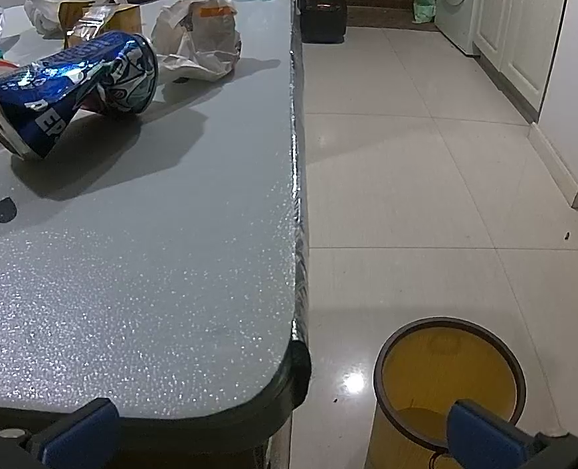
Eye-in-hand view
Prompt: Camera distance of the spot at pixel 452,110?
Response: 202.0 centimetres

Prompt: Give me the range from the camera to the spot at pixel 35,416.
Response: 14.8 centimetres

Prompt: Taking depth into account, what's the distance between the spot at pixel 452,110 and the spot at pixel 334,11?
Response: 96.7 centimetres

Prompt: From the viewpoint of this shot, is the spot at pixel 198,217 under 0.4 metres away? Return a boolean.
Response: true

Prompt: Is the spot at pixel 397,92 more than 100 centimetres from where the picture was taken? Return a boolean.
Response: true

